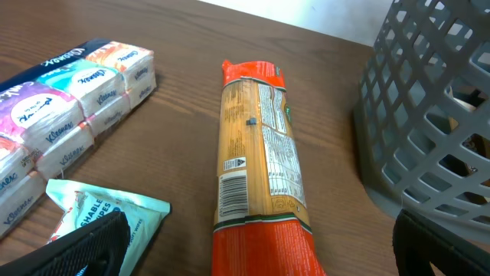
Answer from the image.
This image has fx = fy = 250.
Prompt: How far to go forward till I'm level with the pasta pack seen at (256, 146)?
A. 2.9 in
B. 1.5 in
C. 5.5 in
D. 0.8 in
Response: C.

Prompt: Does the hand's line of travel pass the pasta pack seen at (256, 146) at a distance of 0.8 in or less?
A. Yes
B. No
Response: B.

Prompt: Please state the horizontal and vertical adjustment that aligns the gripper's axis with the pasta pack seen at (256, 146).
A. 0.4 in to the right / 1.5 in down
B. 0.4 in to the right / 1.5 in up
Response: A.

